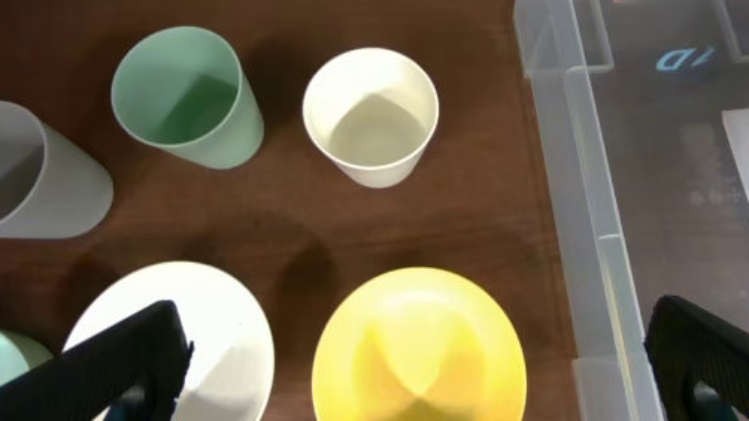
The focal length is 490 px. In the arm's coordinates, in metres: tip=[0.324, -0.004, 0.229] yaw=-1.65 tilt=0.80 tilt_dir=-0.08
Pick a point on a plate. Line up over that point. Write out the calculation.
Plate: pixel (418, 356)
Going straight down, the gripper lands at: (418, 326)
Gap right in the picture ~ -0.001 m
Gap up in the picture ~ -0.018 m
Picture right, in the arm's axes = (cos(yaw), sin(yaw)) = (cos(-1.65), sin(-1.65)) = (-0.079, -0.997)
Picture up, in the arm's axes = (-sin(yaw), cos(yaw)) = (0.997, -0.079)
Move = gap right * picture right + gap up * picture up = -0.001 * (-0.079, -0.997) + (-0.018) * (0.997, -0.079) = (-0.018, 0.002) m
Goal = tip + move = (0.324, -0.004) + (-0.018, 0.002) = (0.306, -0.002) m
Distance to move = sqrt((-0.018)**2 + 0.002**2) = 0.018 m
Already lined up (within 0.02 m)? 0.018 < 0.02, so yes
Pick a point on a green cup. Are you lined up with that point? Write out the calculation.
Green cup: pixel (184, 99)
Going straight down, the gripper lands at: (418, 326)
Gap right in the picture ~ -0.167 m
Gap up in the picture ~ 0.148 m
Picture right, in the arm's axes = (cos(yaw), sin(yaw)) = (cos(-1.65), sin(-1.65)) = (-0.079, -0.997)
Picture up, in the arm's axes = (-sin(yaw), cos(yaw)) = (0.997, -0.079)
Move = gap right * picture right + gap up * picture up = -0.167 * (-0.079, -0.997) + 0.148 * (0.997, -0.079) = (0.161, 0.155) m
Goal = tip + move = (0.324, -0.004) + (0.161, 0.155) = (0.485, 0.151) m
Distance to move = sqrt(0.161**2 + 0.155**2) = 0.223 m
Lined up (within 0.02 m)? 0.223 >= 0.02, so no
